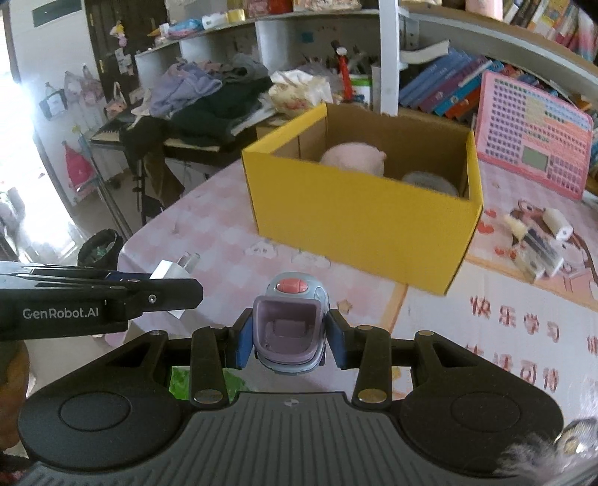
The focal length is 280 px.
Of the two, the spot at (184, 124) and the spot at (115, 104), the one nearest the camera is the spot at (184, 124).
Of the spot at (200, 139) and the spot at (101, 69), the one farther from the camera is the spot at (101, 69).
The Euclidean distance from the spot at (274, 320) to the spot at (260, 264) measures 19.1 centimetres.
From the spot at (335, 88) to the spot at (101, 69) it is 222.4 centimetres.
The spot at (335, 88) lies at roughly 63.4 centimetres from the camera.
Along the camera's viewing axis, the spot at (274, 320) is 13.6 centimetres out.
From where the picture was taken, the spot at (260, 264) is about 32.5 centimetres away.
Going straight from the spot at (115, 104) to the spot at (200, 139) covers 180.2 centimetres.
